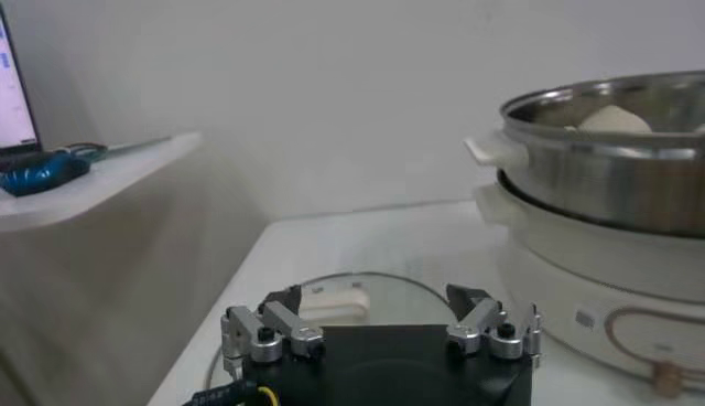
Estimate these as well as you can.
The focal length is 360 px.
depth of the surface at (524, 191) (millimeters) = 346
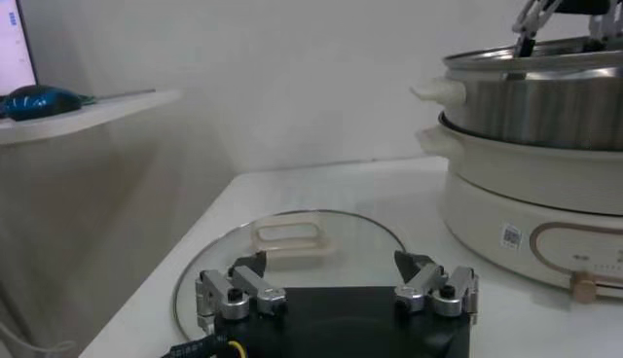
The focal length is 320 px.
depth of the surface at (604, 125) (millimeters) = 237
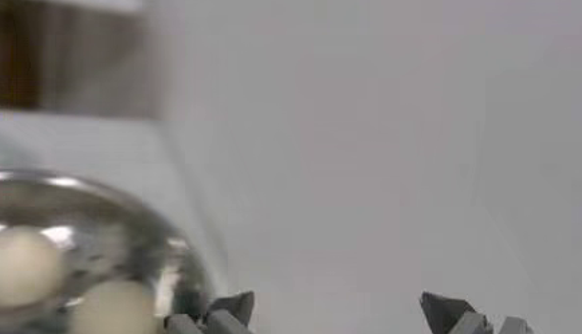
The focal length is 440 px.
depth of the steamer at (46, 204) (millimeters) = 437
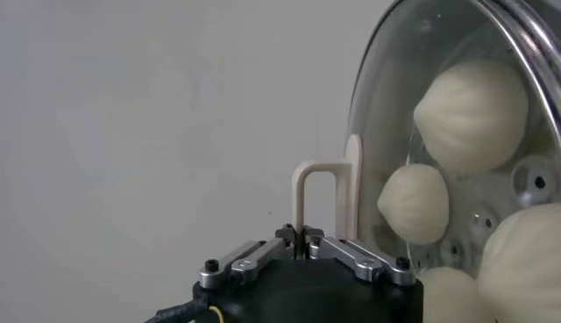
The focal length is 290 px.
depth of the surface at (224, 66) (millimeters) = 494
